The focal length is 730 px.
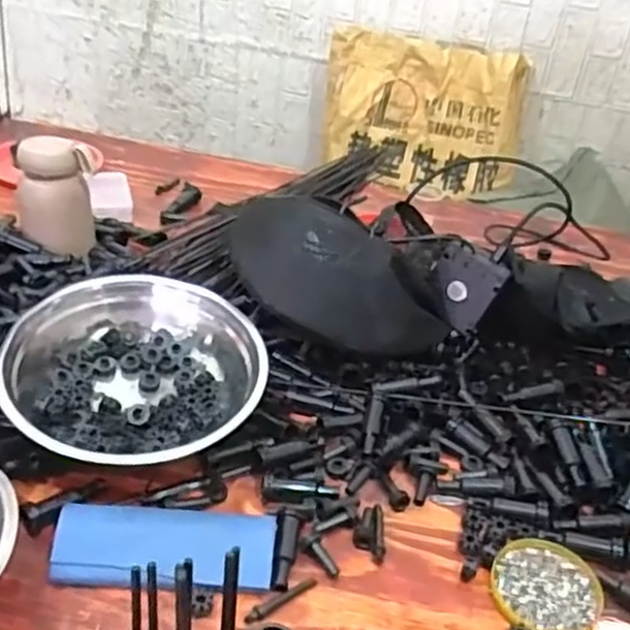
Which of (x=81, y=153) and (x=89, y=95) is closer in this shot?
(x=81, y=153)

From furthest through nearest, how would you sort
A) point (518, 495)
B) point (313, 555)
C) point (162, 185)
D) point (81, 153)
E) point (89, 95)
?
point (89, 95)
point (162, 185)
point (81, 153)
point (518, 495)
point (313, 555)

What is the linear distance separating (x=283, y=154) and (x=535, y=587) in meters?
1.669

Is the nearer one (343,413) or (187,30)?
(343,413)

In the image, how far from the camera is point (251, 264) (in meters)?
0.731

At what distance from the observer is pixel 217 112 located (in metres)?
2.058

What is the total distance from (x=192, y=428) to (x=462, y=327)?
0.309 m

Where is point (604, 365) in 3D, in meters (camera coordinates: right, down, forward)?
(0.320, 0.055, 0.805)

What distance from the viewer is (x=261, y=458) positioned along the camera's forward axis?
0.616 m

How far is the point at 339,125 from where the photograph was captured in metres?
1.788

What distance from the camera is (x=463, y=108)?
5.587 ft

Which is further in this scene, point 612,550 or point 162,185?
point 162,185

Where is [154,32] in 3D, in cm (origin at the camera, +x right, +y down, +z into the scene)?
(-42.7, -75.0, 198.0)

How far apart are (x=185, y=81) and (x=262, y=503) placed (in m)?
1.654

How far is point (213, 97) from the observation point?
204.2cm

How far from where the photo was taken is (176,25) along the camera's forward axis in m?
1.957

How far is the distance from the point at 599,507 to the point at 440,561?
16.5cm

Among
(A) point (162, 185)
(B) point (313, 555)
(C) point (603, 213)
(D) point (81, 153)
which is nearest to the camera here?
(B) point (313, 555)

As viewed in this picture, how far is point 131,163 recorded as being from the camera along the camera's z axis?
1.146 metres

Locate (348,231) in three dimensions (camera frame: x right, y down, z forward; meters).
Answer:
(0.033, -0.082, 0.729)

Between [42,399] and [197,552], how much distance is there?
195 millimetres

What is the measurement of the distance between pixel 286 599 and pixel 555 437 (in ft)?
0.953

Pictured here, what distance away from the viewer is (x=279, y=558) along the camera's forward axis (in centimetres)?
56.2
